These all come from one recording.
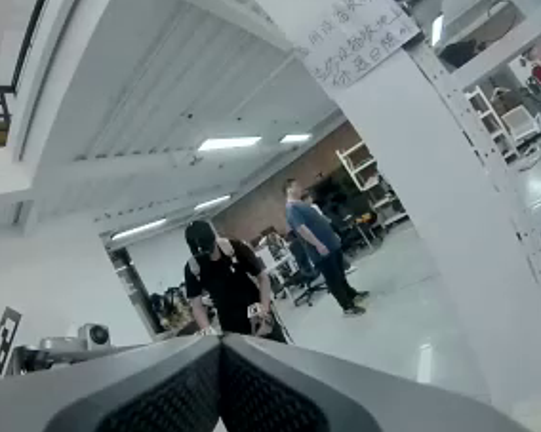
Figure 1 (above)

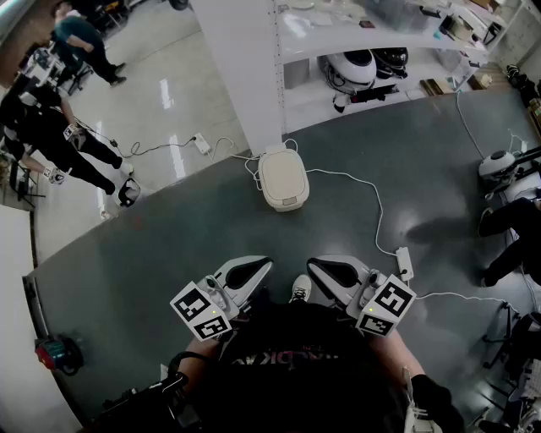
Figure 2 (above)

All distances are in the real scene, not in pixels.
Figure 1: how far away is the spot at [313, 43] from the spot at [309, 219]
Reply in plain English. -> That's roughly 2.63 m.
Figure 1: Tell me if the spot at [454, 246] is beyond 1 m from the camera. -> no
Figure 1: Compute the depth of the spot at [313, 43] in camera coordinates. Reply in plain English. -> Somewhere near 0.74 m.
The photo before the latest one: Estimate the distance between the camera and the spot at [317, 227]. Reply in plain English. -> It's about 3.31 m away.
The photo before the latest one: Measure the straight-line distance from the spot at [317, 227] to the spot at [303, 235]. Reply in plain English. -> Somewhere around 0.18 m.
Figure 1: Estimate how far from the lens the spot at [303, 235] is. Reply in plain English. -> Roughly 3.28 m from the viewpoint.
